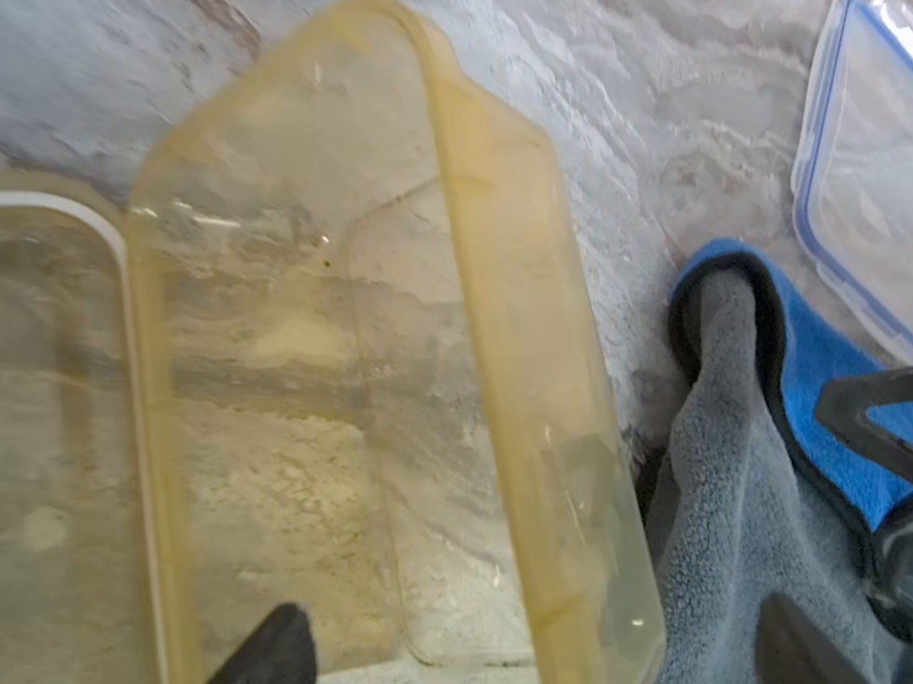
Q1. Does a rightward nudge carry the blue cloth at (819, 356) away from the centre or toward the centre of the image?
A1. Away from the centre.

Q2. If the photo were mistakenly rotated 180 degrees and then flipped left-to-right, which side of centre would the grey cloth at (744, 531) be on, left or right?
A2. Right.

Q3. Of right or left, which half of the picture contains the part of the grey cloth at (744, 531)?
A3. Right.

